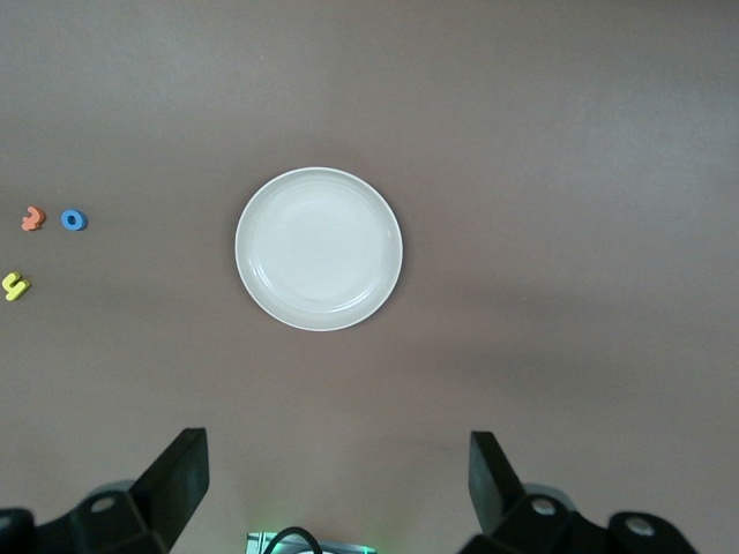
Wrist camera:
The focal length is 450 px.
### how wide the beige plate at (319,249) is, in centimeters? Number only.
19.9

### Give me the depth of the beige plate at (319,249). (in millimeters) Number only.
551

